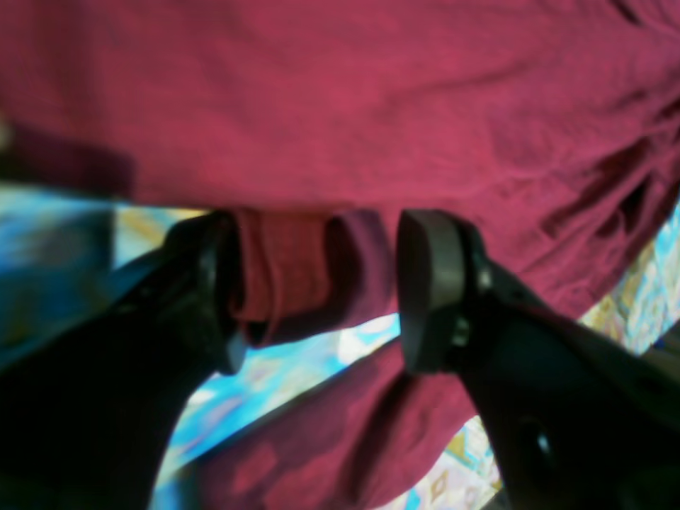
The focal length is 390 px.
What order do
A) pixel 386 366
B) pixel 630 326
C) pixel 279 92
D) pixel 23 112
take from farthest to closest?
pixel 630 326
pixel 386 366
pixel 279 92
pixel 23 112

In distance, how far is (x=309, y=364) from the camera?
13.6cm

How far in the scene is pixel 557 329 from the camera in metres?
0.06

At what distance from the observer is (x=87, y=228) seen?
0.09 metres

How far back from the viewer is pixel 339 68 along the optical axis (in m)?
0.12

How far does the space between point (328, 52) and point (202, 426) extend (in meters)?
0.12

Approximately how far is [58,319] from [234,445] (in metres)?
0.07

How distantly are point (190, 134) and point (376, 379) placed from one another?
4.44 inches

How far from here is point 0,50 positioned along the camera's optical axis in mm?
74

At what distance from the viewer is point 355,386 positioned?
150 millimetres

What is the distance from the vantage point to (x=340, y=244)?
0.12 metres

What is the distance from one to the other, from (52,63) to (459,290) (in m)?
0.10

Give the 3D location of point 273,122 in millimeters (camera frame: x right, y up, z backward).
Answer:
(-19, 37, -109)

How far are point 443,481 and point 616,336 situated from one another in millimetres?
230

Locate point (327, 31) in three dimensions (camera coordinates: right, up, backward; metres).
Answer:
(-0.004, 0.065, -0.113)

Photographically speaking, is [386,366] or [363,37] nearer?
[363,37]

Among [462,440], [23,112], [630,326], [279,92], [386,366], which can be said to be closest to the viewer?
[23,112]

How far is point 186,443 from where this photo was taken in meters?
0.12

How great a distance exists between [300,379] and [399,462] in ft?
0.25

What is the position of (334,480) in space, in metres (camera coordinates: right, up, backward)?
(-0.002, -0.092, -0.156)

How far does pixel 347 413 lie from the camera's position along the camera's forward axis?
0.15m

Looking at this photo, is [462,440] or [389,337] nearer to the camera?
[389,337]

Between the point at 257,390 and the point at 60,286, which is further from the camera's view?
the point at 257,390
